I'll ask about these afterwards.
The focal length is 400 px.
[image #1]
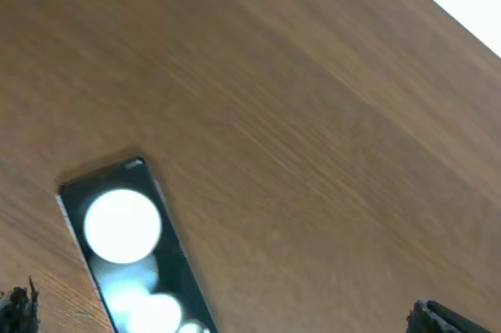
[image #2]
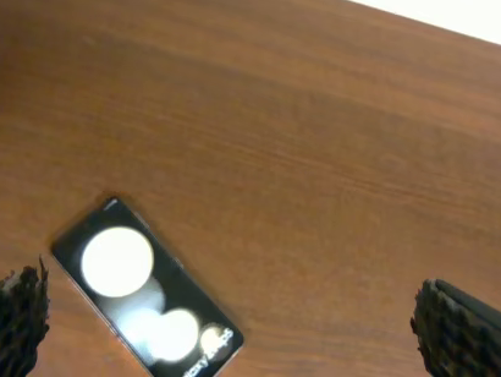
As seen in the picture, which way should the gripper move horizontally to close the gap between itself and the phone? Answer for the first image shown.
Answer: Left
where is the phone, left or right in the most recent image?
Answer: Left
